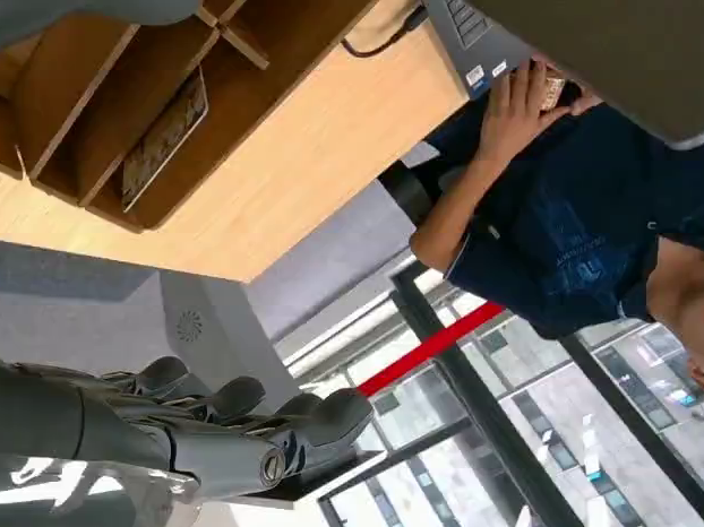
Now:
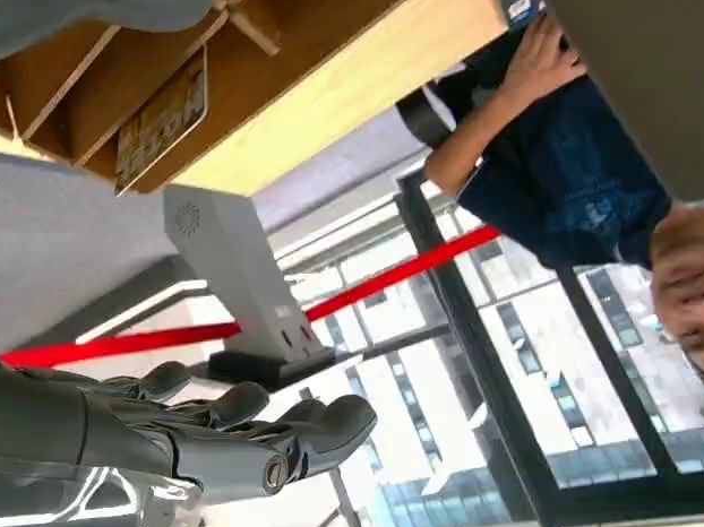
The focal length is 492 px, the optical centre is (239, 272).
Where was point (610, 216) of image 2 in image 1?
[602, 273]
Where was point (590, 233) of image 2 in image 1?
[586, 292]
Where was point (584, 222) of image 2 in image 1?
[579, 282]
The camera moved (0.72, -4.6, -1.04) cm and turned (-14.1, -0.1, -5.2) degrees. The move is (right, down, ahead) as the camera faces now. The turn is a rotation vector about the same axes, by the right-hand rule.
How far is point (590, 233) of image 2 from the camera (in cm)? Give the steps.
Same point in image 1: (586, 292)
Lens distortion: small
Without the rotation = (586, 292) rotated by (14.1, 0.1, 5.2) degrees = (594, 202)
Parallax in y = 202 - 233 = -31 px
Pixels from centre = 202 - 272 = -70 px
Depth = (focal length × move down - pixels from centre × move ahead) / parallax = (492 × (-4.6) - (-70) × (-1.04)) / (-31) = (-2263.2 - 72.8) / (-31) = -2336 / (-31) = 75.4 cm
